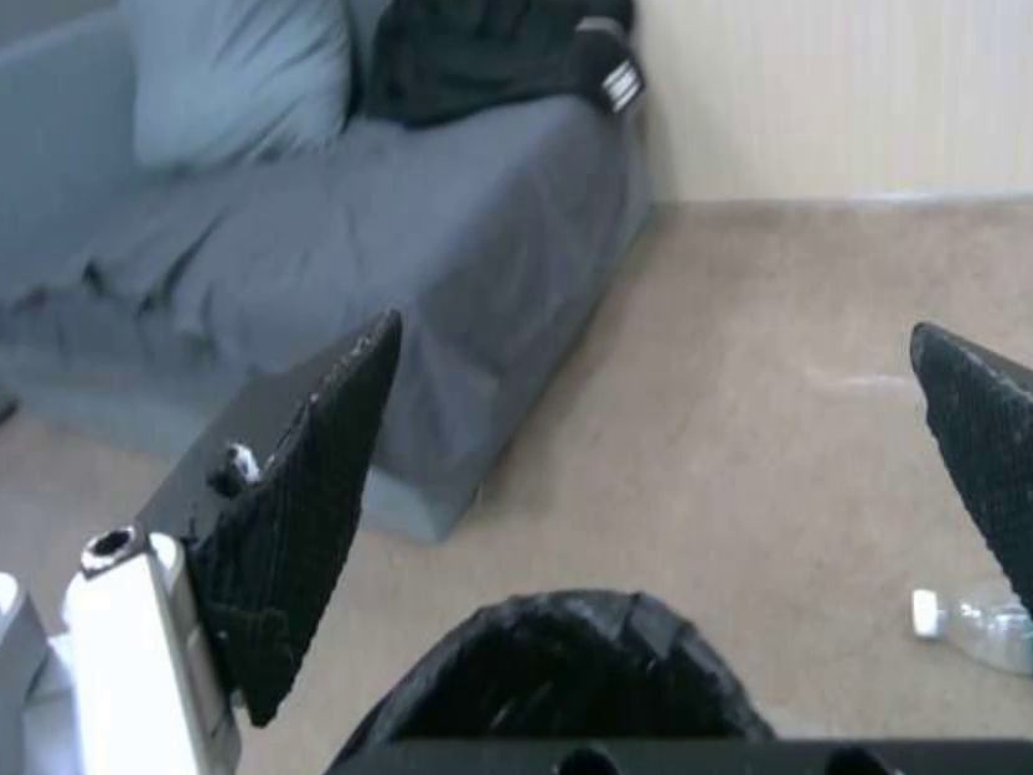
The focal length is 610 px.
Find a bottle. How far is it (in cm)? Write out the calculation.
Position in the image: (979, 626)
Edges: (979, 661), (1000, 594)
Apparent size = sqrt((1000 - 979)^2 + (661 - 594)^2) = 70 px
Real size ≈ 5.9 cm
Depth = focal length * real size / apparent size = 610 * 5.9 / 70 = 51.4 cm
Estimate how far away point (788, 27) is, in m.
1.035
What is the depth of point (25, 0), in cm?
144.0
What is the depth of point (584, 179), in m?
0.959
